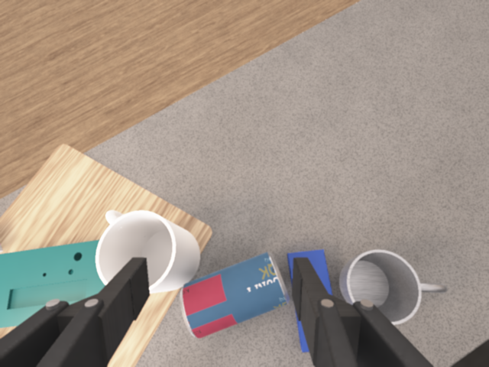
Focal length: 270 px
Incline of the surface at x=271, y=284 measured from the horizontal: 8°
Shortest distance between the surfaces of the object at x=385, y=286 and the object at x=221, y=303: 2.5 inches
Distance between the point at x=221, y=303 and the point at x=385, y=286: 8.4 inches
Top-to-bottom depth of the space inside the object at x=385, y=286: 2.5 inches
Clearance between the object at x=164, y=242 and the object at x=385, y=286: 7.4 inches
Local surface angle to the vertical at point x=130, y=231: 0°
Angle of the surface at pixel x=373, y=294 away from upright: 90°
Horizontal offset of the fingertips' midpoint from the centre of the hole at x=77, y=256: 9.5 inches
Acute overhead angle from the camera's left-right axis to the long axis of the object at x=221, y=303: 20°
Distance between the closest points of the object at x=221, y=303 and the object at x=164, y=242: 0.2 inches
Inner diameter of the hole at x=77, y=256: 0.5 inches
